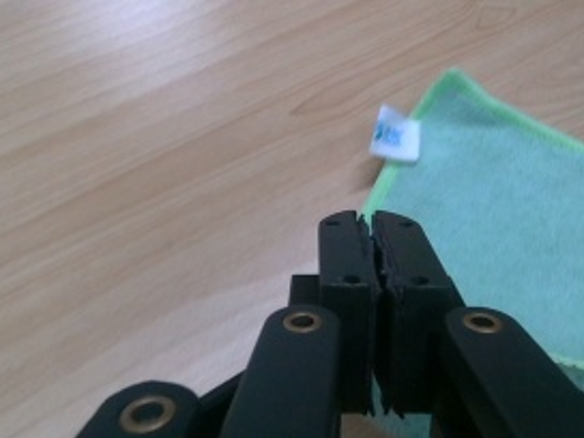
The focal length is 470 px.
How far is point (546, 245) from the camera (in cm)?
20.6
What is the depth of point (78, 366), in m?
0.165
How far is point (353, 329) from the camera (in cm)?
8.5
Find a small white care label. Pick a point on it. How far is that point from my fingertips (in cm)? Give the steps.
Where the fingertips would meet: at (355, 237), depth ≈ 10.8 cm
Small white care label: at (398, 136), depth ≈ 20.6 cm
Forward = object depth - fingertip depth = 20.6 - 10.8 = 9.8 cm
Right of the fingertips ≈ 2.3 cm
Down from the fingertips ≈ -4.9 cm
Total distance = √(forward² + right² + down²) = √(9.8² + 2.3² + (-4.9)²) = 11.2 cm
